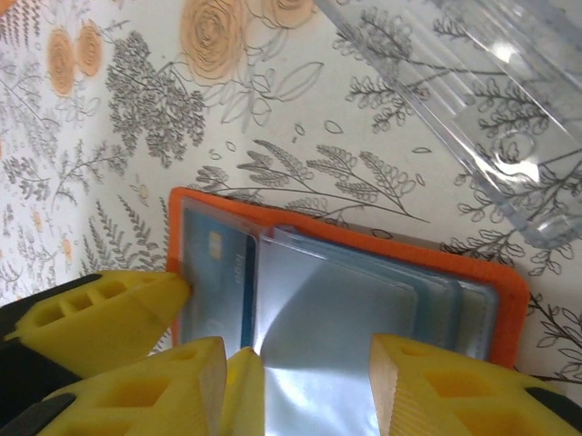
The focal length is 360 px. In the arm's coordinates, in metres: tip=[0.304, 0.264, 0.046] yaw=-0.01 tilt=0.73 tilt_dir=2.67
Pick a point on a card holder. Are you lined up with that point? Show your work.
Card holder: at (509, 301)
Where the gripper would land if lowered vertically: (346, 320)
Gap right in the image: about 0.043 m
Gap up in the image: about 0.014 m
Image right, in the arm's axes = (cos(yaw), sin(yaw)) = (cos(-0.01), sin(-0.01)) = (1.000, -0.010)
Image up, in the arm's axes = (-sin(yaw), cos(yaw)) = (0.010, 1.000)
Move = gap right * image right + gap up * image up = 0.043 * (1.000, -0.010) + 0.014 * (0.010, 1.000) = (0.043, 0.014) m
New position = tip + move = (0.304, 0.264) + (0.043, 0.014) = (0.347, 0.278) m
Length of the move = sqrt(0.043^2 + 0.014^2) = 0.045 m
Lined up (within 0.02 m)? 0.045 >= 0.02, so no
